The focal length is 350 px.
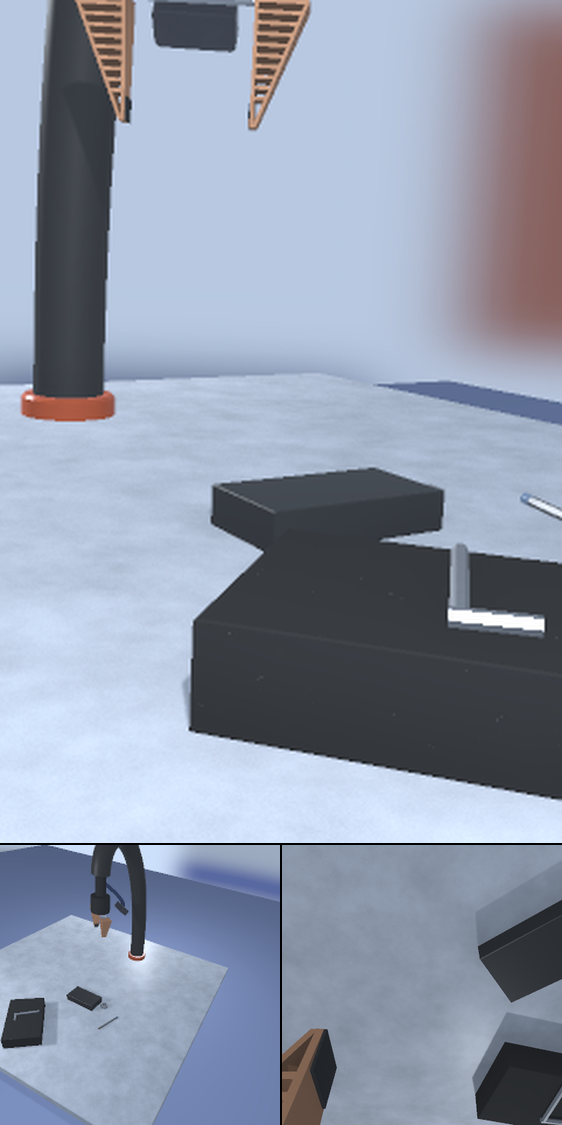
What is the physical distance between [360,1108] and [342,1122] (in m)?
0.06

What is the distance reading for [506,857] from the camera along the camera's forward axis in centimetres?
31.4

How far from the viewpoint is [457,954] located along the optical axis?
0.38 meters

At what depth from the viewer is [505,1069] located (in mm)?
435

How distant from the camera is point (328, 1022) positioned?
0.45 meters

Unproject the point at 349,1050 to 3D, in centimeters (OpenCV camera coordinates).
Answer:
(-9.9, 9.0, 48.0)

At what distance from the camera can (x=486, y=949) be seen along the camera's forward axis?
355 mm

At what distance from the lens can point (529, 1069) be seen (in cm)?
42.8

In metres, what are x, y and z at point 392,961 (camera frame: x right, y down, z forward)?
(-0.032, -0.025, 0.388)

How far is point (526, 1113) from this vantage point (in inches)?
18.99

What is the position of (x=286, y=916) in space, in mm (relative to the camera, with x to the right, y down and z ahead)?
(-139, -70, 360)

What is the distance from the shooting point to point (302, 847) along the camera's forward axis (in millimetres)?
317

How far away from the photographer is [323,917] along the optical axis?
0.36m
